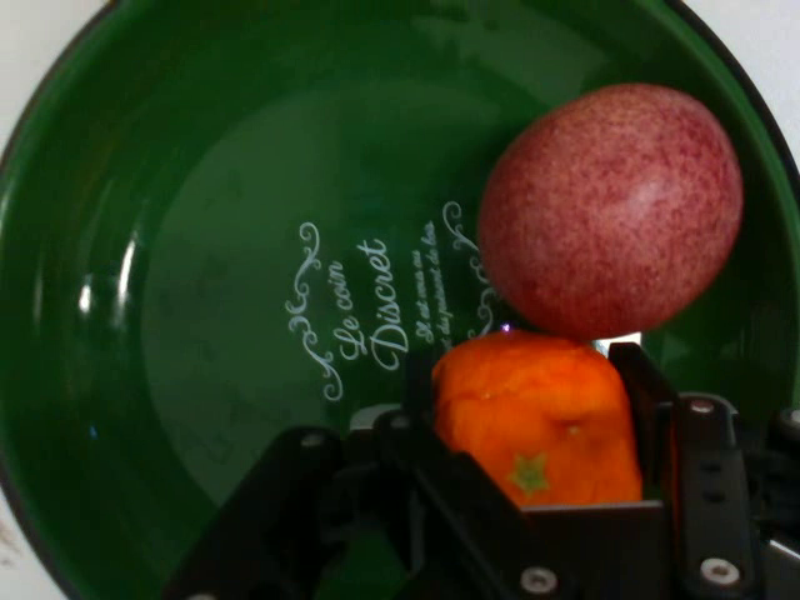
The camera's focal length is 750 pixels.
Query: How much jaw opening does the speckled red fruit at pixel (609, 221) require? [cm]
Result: 6.2
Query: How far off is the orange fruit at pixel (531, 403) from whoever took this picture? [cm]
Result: 16.4
